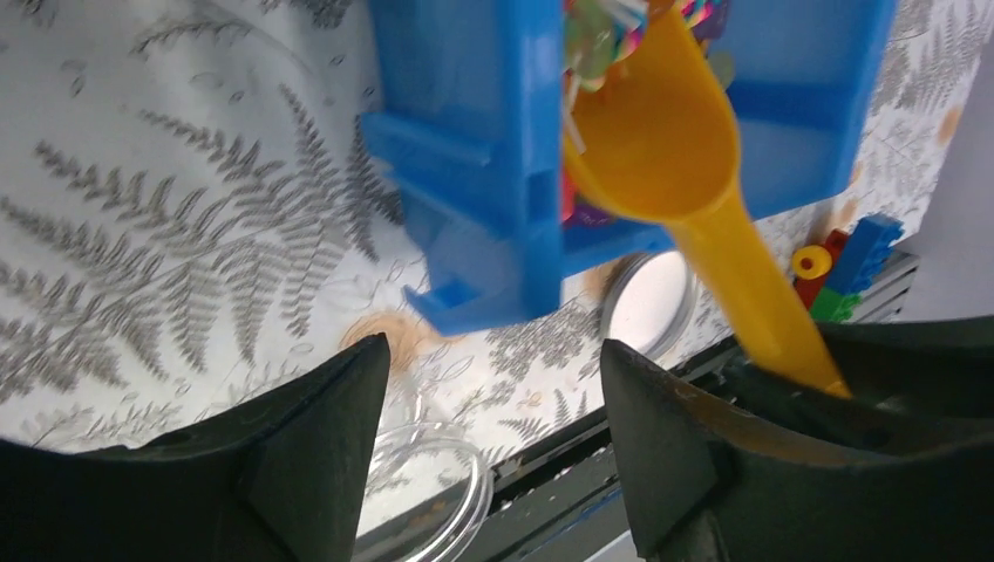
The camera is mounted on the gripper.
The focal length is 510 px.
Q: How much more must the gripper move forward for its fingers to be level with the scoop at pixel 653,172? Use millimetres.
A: ~68 mm.
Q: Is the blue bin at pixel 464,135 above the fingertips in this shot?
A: Yes.
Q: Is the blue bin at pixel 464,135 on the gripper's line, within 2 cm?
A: No.
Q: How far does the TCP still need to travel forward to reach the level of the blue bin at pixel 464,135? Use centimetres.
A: ~4.2 cm.
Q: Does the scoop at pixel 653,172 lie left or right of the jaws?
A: Right.
